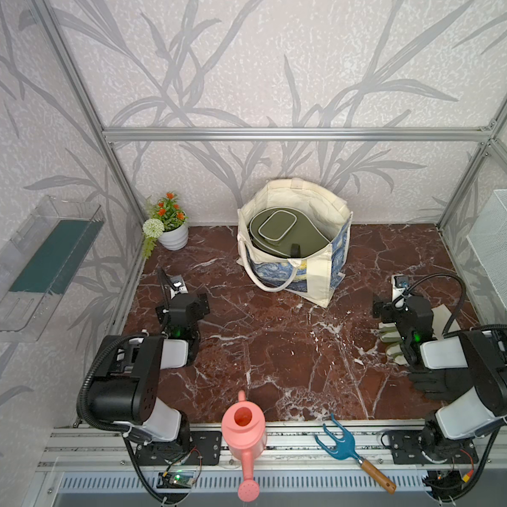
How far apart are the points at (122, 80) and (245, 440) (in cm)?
96.0
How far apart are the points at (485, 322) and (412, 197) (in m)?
0.50
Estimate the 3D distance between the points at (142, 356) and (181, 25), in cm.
77.2
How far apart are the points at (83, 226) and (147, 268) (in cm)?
39.1
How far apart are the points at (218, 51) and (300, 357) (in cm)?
85.7
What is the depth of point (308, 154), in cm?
104.9
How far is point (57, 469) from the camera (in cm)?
72.5
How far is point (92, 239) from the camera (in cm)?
75.1
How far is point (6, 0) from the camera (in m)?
0.65
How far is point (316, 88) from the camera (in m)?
0.88
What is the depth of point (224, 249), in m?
1.15
